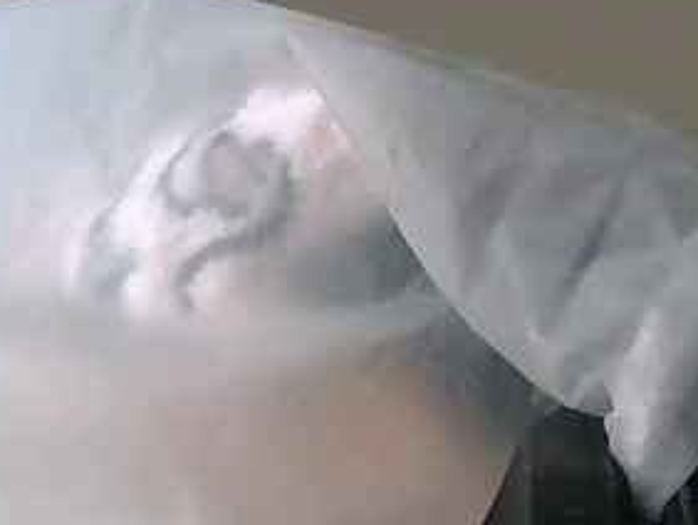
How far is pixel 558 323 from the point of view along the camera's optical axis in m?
0.09

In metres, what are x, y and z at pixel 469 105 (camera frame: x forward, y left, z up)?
(0.100, -0.012, 0.016)

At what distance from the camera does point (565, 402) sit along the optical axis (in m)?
0.08

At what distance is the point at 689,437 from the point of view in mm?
72

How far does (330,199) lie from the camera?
11.7 cm

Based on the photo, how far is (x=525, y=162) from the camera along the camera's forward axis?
0.10 meters

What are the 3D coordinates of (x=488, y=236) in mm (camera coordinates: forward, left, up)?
(94, -14, 2)

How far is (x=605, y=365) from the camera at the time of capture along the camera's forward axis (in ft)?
0.26

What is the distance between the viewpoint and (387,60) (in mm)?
106

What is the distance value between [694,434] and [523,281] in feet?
0.08

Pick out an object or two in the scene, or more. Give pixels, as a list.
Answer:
- towel (219, 194)

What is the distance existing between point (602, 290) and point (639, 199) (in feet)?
0.04

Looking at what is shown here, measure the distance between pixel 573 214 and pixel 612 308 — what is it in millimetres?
13

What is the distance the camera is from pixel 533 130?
9.8 cm
